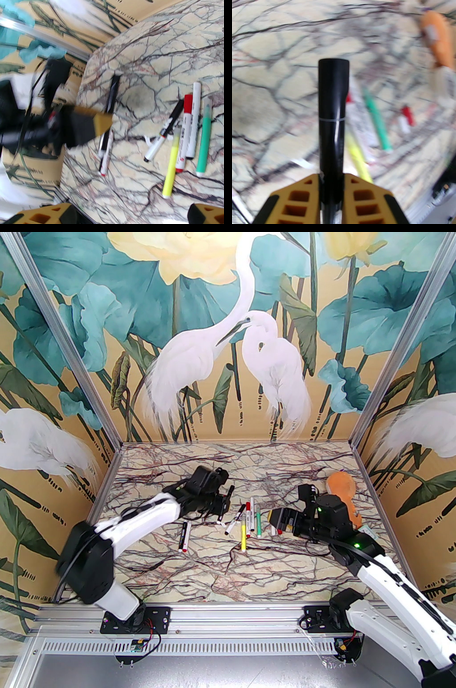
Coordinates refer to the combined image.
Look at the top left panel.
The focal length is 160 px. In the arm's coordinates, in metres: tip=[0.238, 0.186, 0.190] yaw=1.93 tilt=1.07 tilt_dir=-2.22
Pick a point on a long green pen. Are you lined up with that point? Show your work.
Long green pen: at (204, 143)
Where the gripper would land if it went straight down: (220, 182)
Error right in the image ≈ -0.020 m
Error up in the image ≈ 0.066 m
Image right, in the arm's axes = (cos(yaw), sin(yaw)) = (cos(1.93), sin(1.93)) = (-0.352, 0.936)
Image up, in the arm's axes = (-sin(yaw), cos(yaw)) = (-0.936, -0.352)
Move = error right * image right + error up * image up = -0.020 * (-0.352, 0.936) + 0.066 * (-0.936, -0.352) = (-0.055, -0.042) m
New position = tip + move = (0.238, 0.186) + (-0.055, -0.042) = (0.183, 0.144) m
Length of the move = sqrt((-0.055)^2 + (-0.042)^2) = 0.069 m
Lined up (within 0.02 m)? 0.069 >= 0.02, so no
